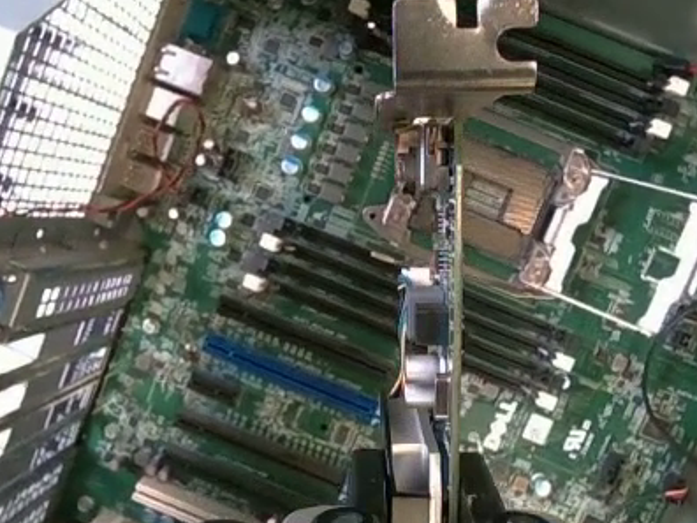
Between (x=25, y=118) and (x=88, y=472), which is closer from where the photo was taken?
(x=25, y=118)

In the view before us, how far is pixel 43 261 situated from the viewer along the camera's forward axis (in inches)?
9.99

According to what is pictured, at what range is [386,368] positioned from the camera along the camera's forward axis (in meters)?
0.332

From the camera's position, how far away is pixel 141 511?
0.353 meters

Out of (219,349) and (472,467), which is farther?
(219,349)

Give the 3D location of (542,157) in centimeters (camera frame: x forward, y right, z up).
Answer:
(32.8, 9.2, 4.9)

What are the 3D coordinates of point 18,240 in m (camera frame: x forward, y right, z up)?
(0.260, -0.123, 0.008)

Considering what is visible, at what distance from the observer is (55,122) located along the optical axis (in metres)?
0.255

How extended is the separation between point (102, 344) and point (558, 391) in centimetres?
22.0

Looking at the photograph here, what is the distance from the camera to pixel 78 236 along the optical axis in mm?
307

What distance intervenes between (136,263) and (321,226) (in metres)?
0.090

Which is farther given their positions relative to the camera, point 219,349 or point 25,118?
point 219,349

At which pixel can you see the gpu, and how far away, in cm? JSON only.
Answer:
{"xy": [433, 361], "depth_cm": 14.8}

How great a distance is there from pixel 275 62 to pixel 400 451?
0.245 metres

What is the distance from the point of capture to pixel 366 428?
1.120 ft

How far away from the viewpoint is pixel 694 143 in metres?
0.322

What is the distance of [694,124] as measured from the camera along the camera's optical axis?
1.056ft

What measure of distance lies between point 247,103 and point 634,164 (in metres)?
0.185
